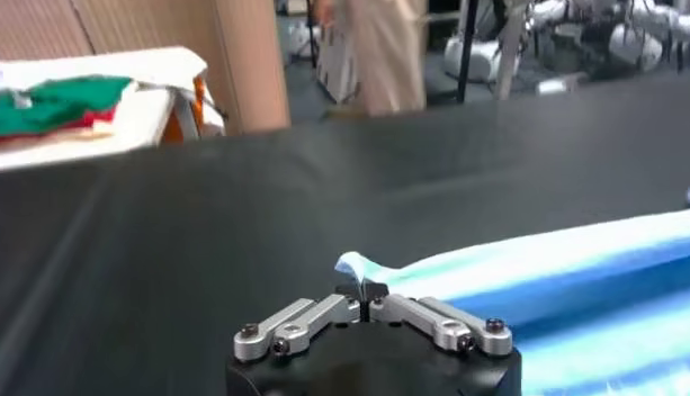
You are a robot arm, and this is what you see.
Distance from camera to the spot at pixel (412, 233): does it exceed 200 mm? Yes or no?
=> yes
Along the viewing direction, how far away is the spot at pixel (415, 221)? Roughly is fine.
=> 433 mm
How far off is the spot at pixel (330, 250) from whoever took this picture? Roughly is fine.
=> 406 mm
Find the depth of the spot at pixel (517, 217). Roughly is fine.
=> 426 mm
distance camera the spot at pixel (454, 233)
Roughly is fine.
=> 415 mm
Need depth of the spot at pixel (324, 273) from the camera. Roughly is fine.
=> 383 mm
